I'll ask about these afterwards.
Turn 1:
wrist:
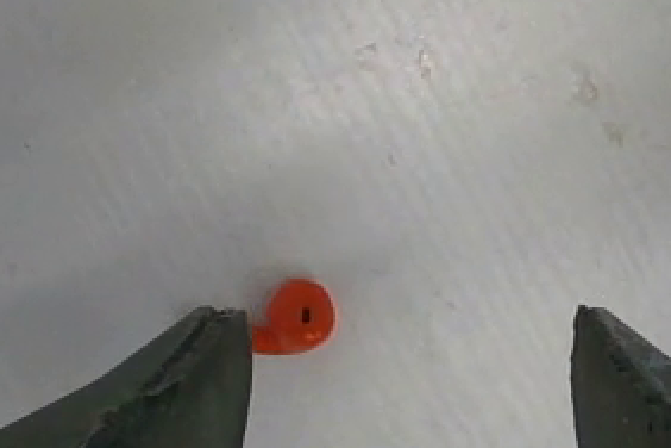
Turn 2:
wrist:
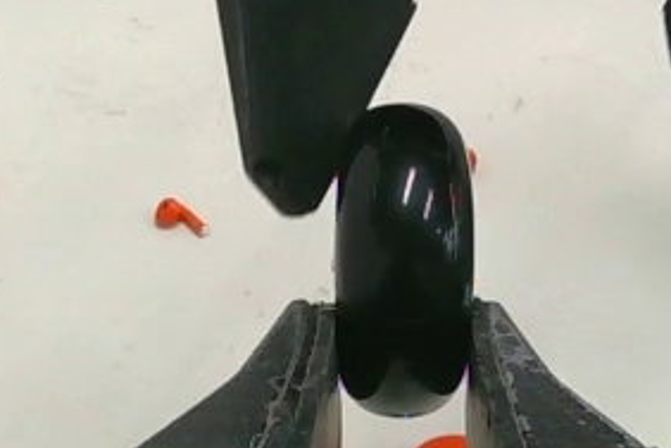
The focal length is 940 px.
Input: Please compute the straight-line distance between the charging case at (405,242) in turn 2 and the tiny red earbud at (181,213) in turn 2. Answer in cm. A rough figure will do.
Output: Approximately 42 centimeters.
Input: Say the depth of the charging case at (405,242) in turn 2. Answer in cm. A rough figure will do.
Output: It's about 13 centimeters away.
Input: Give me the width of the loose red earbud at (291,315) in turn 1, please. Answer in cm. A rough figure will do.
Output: Something like 2 centimeters.
